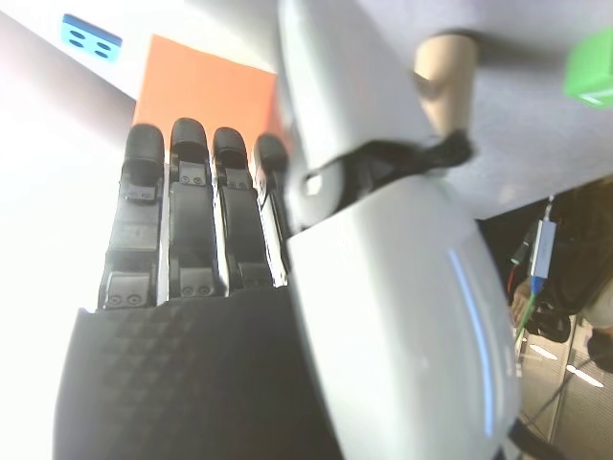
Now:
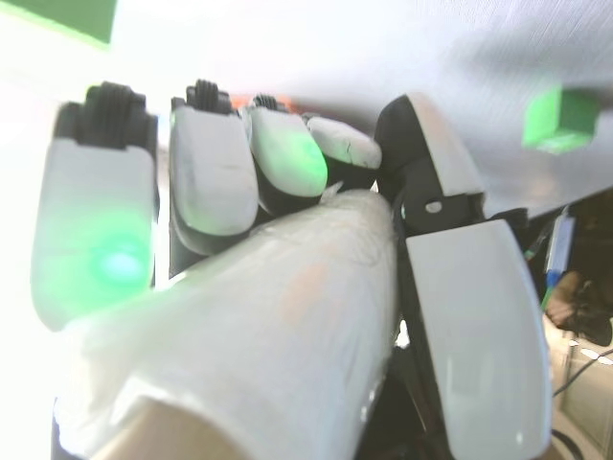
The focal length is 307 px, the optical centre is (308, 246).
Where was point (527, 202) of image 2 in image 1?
[518, 191]
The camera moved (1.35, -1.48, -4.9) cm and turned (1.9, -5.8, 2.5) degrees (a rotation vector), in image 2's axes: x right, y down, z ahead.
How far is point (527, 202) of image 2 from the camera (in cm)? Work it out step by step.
Match in image 1: (518, 191)
Lens distortion: too large to triangulate
Estimated depth ≈ 46.8 cm
